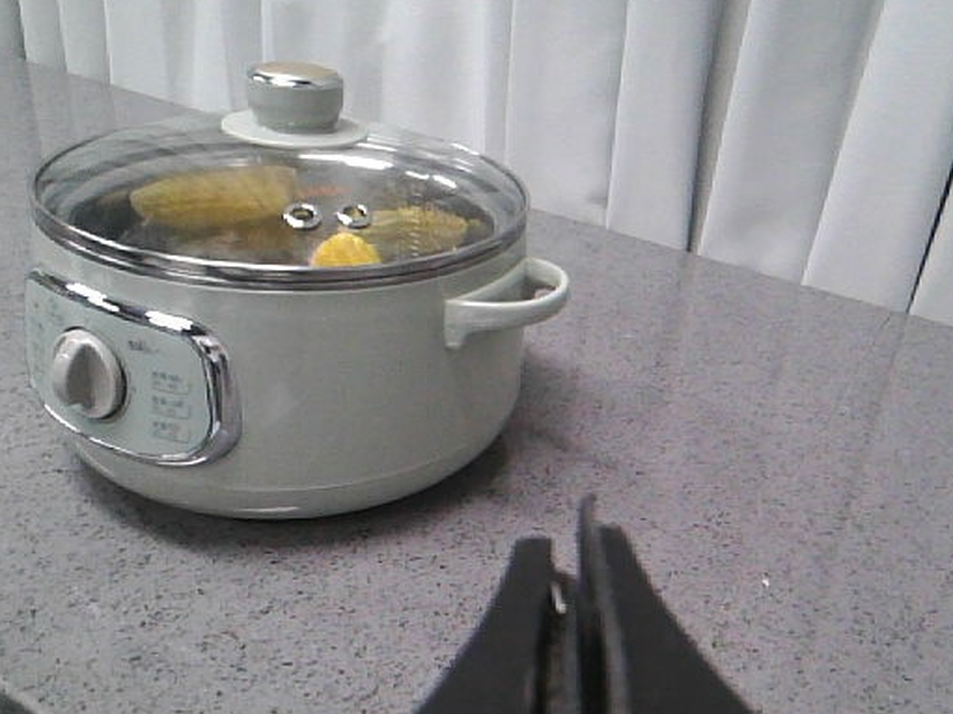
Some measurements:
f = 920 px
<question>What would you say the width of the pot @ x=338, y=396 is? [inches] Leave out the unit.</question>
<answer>9.9</answer>
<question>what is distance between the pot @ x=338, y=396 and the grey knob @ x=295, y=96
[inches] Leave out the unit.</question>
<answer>6.0</answer>
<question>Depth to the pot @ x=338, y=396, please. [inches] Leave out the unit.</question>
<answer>15.7</answer>
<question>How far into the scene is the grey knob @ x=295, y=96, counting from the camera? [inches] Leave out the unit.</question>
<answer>17.4</answer>
